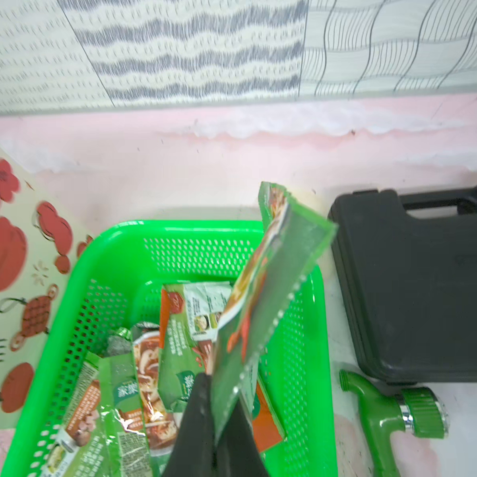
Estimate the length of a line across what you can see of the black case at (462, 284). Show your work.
Real span ≈ 20.5 cm
Opposite edges: (462, 189), (464, 380)
Apparent span = √((464 − 462)² + (380 − 189)²) = 191 px
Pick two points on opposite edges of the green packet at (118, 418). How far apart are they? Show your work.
Real span ≈ 3.7 cm
Opposite edges: (103, 421), (142, 414)
Apparent span = √((142 − 103)² + (421 − 414)²) = 40 px
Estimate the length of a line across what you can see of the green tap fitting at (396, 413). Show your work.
Real span ≈ 7.0 cm
Opposite edges: (362, 426), (436, 398)
Apparent span = √((436 − 362)² + (426 − 398)²) = 79 px
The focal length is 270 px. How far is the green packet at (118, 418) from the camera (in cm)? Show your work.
Distance from the camera = focal length × real span ÷ apparent span = 270 × 3.7 ÷ 40 = 25.0 cm
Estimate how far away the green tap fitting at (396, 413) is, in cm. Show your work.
Distance from the camera = focal length × real span ÷ apparent span = 270 × 7.0 ÷ 79 = 23.9 cm
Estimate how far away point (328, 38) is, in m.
0.438
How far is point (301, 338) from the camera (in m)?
0.250
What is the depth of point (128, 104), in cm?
61.4
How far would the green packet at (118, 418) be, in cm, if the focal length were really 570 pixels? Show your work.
Distance from the camera = focal length × real span ÷ apparent span = 570 × 3.7 ÷ 40 = 52.7 cm
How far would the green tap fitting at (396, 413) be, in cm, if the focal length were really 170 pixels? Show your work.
Distance from the camera = focal length × real span ÷ apparent span = 170 × 7.0 ÷ 79 = 15.1 cm
